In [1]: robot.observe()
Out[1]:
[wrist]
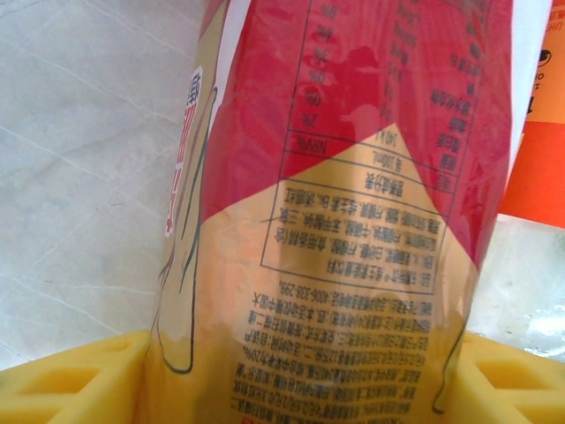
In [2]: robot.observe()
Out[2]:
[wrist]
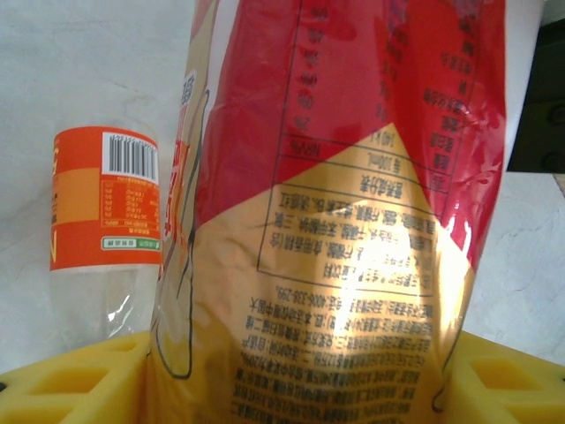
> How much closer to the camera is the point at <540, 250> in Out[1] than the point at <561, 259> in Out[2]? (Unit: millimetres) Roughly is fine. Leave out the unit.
344
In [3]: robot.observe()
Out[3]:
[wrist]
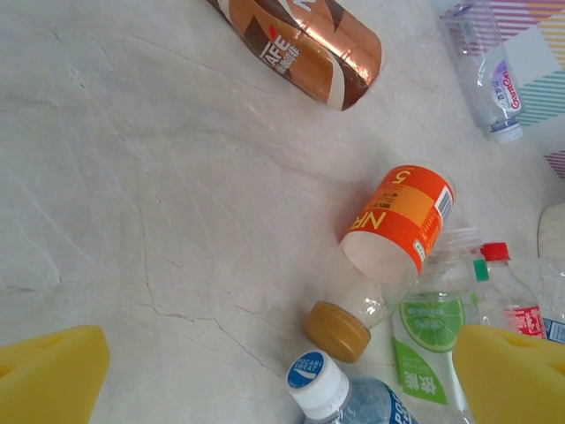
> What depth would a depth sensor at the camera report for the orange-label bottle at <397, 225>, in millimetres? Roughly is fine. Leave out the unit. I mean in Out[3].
233
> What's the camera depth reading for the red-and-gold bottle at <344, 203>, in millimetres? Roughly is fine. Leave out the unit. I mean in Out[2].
53
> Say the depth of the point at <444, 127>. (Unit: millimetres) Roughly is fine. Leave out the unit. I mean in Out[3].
411
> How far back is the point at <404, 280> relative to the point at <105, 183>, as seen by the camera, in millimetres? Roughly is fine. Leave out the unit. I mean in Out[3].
47
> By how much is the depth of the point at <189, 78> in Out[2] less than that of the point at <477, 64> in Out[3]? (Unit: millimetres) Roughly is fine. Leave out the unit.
360
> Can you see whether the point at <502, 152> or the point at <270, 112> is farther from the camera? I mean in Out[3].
point at <502, 152>
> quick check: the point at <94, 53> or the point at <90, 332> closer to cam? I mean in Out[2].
point at <90, 332>
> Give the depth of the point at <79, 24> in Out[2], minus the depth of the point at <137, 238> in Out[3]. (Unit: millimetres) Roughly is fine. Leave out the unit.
81
